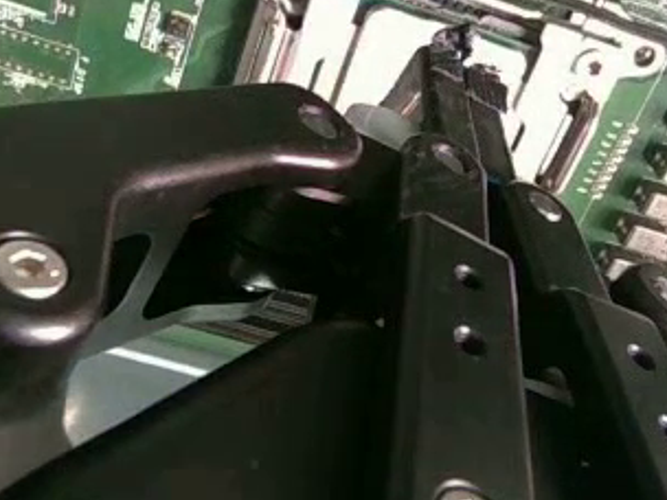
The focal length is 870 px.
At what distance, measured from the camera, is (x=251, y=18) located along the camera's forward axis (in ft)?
0.639

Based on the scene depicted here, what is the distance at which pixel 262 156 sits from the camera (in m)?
0.103

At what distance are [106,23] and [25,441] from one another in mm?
145

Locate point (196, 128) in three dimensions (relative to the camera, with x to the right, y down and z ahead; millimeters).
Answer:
(-16, -14, 101)

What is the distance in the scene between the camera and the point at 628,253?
0.728ft

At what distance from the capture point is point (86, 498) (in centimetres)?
6.5

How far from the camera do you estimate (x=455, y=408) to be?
0.249ft

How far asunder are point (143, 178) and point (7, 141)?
0.014 meters

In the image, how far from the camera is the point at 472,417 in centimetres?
7.6

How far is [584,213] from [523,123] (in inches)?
1.43

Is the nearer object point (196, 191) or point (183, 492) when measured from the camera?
point (183, 492)

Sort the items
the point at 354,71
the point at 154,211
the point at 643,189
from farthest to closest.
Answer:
the point at 643,189
the point at 354,71
the point at 154,211

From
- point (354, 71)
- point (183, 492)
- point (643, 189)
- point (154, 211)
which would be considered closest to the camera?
point (183, 492)

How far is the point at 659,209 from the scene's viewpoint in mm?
213

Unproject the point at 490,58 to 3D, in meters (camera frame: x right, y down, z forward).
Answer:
(0.036, -0.043, 0.192)

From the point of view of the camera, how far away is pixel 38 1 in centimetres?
19.4

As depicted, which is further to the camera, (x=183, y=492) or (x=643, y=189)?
(x=643, y=189)

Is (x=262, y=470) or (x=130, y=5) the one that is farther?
(x=130, y=5)

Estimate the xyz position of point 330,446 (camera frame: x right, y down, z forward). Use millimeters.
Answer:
(0, 17, 77)

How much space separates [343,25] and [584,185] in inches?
3.01

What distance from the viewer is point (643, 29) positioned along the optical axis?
19.4 cm
